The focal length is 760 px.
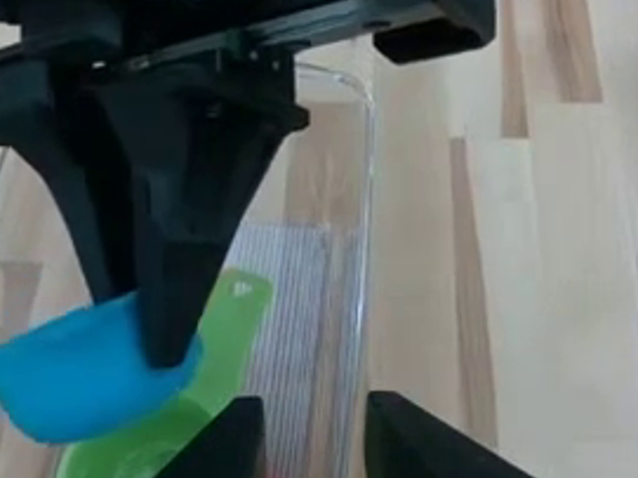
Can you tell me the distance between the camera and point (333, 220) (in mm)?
423

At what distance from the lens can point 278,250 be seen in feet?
1.356

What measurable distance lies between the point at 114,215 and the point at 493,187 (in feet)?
0.891

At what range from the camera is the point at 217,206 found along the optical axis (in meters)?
0.207

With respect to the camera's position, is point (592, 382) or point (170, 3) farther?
point (592, 382)

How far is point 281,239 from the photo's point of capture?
0.417 m

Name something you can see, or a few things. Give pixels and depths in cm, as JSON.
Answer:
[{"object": "basket", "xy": [359, 288], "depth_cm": 40.1}, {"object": "light-blue measuring cup", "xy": [71, 375], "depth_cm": 19.3}]

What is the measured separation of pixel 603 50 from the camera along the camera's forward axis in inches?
19.09

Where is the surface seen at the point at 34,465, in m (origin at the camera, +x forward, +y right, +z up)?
(0.352, -0.139, -0.110)

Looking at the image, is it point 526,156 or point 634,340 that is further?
point 526,156

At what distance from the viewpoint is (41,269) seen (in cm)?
40.8

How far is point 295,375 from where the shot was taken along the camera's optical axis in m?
0.376

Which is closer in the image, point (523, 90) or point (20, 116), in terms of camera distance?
point (20, 116)

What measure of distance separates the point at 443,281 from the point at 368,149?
93mm

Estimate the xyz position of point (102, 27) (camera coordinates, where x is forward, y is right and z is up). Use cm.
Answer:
(19.0, -5.5, 5.3)

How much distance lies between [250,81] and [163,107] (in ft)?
0.076

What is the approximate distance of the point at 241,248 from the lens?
414 millimetres

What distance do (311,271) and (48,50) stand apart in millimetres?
229
